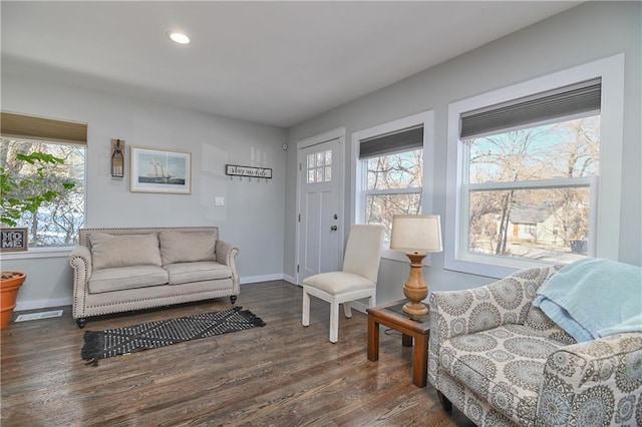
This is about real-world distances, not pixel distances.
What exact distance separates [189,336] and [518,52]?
342 centimetres

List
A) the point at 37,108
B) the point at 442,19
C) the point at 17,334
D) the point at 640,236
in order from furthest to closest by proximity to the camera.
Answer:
the point at 37,108, the point at 17,334, the point at 442,19, the point at 640,236

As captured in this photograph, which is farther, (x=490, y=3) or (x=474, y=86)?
(x=474, y=86)

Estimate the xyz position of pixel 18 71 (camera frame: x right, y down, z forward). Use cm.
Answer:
(-300, -141, 298)

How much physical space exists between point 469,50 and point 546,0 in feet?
2.01

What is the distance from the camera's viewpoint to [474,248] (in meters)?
2.50

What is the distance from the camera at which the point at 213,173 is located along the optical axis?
4.24 m

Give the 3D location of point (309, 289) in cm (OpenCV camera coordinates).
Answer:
(-11, 71, 283)

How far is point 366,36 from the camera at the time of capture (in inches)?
90.0

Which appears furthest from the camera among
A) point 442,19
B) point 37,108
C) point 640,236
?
point 37,108

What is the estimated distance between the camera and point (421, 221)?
2.19 meters

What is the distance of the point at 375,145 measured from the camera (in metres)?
3.31

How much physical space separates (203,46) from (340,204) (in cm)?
216

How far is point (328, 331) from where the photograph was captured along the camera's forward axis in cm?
277

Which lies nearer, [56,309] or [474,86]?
[474,86]

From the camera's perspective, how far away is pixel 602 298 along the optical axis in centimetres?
148

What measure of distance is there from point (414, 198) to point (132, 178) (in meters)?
3.32

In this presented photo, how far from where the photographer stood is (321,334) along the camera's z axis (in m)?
2.70

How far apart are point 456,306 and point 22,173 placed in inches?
169

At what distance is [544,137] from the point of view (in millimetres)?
2133

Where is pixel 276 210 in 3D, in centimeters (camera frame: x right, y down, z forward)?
(-72, -4, 484)

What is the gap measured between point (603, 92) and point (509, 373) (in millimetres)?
1718

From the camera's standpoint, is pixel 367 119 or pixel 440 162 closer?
pixel 440 162
